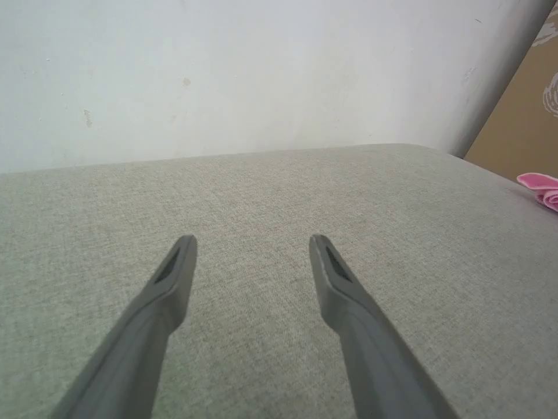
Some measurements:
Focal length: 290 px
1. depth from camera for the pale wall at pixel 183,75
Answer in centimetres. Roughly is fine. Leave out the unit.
37
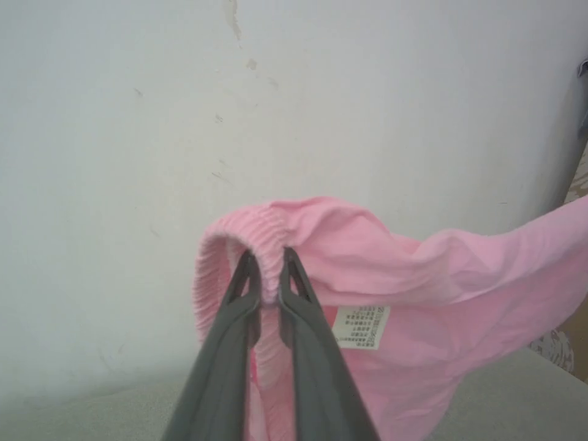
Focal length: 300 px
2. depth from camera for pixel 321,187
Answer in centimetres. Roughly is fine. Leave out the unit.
59
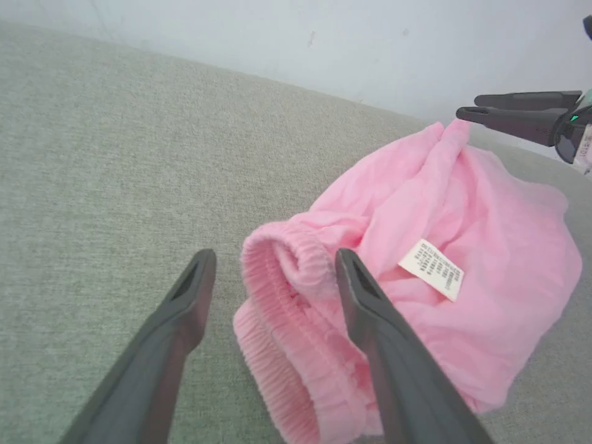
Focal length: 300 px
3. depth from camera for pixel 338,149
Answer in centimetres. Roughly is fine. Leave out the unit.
24
